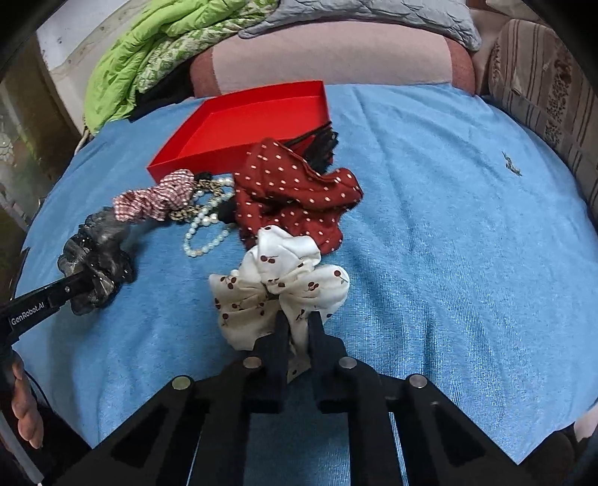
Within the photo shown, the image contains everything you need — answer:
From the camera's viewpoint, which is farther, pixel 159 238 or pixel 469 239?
pixel 159 238

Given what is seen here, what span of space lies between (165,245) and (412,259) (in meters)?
0.220

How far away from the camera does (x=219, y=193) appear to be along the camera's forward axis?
8.67 inches

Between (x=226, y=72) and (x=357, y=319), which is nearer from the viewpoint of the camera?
(x=357, y=319)

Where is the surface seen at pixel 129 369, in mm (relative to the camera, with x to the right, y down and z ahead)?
(-132, 89, 132)

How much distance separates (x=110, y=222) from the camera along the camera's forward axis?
0.518 feet

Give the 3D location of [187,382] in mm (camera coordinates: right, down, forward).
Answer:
(-37, 42, 64)

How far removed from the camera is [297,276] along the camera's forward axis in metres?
0.117

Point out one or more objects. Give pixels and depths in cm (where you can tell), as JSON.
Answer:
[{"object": "striped cushion", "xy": [542, 94]}, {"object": "pink bolster", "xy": [336, 56]}, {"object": "small dark scrap", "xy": [510, 165]}, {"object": "white cherry-print scrunchie", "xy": [280, 284], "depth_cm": 11.7}, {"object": "red polka-dot scrunchie", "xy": [295, 191], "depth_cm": 12.5}]

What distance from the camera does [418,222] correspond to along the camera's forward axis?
17.4 centimetres

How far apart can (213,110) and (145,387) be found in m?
0.471

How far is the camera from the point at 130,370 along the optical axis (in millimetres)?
132

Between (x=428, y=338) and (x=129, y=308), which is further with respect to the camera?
(x=129, y=308)

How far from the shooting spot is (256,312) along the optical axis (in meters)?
0.122

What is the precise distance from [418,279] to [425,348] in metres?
0.050

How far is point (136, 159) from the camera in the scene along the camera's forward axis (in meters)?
0.338

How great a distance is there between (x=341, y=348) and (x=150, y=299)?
0.538ft

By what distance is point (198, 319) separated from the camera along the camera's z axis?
0.153 m
